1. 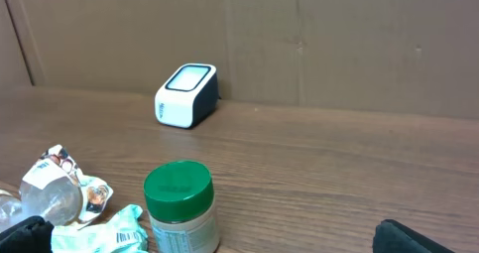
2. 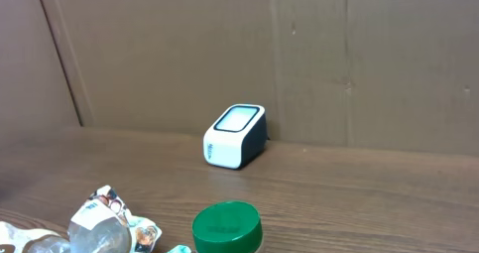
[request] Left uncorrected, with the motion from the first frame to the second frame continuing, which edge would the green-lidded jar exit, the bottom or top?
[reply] bottom
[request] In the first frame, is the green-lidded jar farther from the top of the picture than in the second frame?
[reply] no
